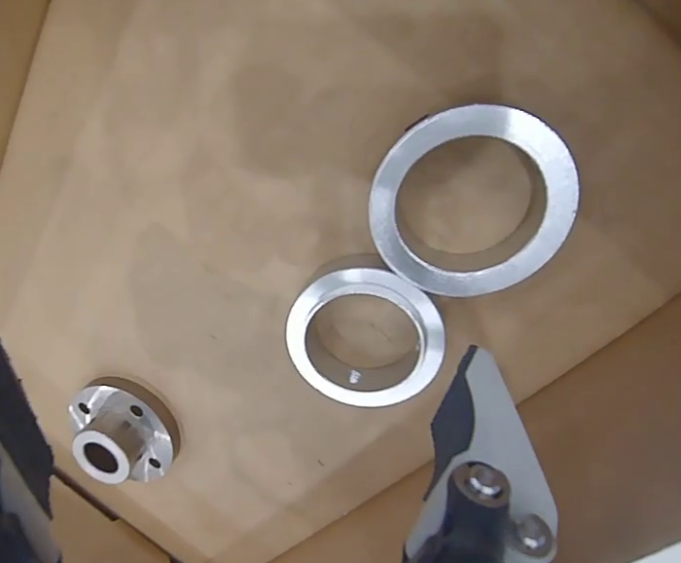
Input: What distance separates the flanged metal hub at (121, 443) from the camera? No need to be exact. Say it as you would aloud.
Output: seven inches
Input: What distance separates the spot at pixel (321, 470) from the camera? No need to be exact. Say it as you would aloud.
Output: seven inches
Input: What distance separates the spot at pixel (476, 9) from the camera? No need to be exact. Say it as you would aloud.
Output: five inches
Input: What distance separates the spot at pixel (241, 488) from the camera? No need to be exact. Say it as you would aloud.
Output: eight inches
Input: What distance separates the spot at pixel (546, 411) from the camera? No need to be exact. Say it as you would aloud.
Output: six inches
